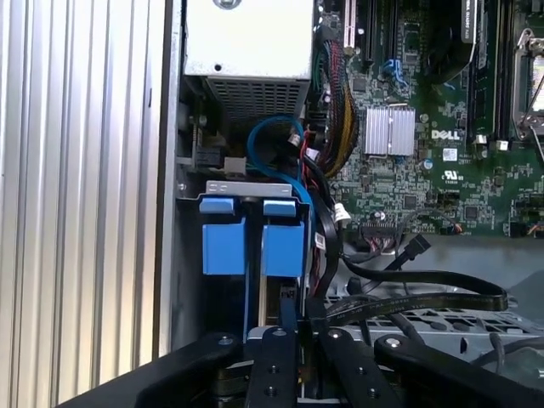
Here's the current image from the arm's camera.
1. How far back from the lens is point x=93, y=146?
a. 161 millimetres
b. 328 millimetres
b
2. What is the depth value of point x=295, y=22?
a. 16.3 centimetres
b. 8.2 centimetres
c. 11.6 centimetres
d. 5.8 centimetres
a
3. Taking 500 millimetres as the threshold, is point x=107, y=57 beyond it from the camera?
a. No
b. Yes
a
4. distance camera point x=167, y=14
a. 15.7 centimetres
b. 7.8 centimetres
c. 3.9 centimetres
a
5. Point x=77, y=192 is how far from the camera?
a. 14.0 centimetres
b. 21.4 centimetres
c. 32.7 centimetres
c
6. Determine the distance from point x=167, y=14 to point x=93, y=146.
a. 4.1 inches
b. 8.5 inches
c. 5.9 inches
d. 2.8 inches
b
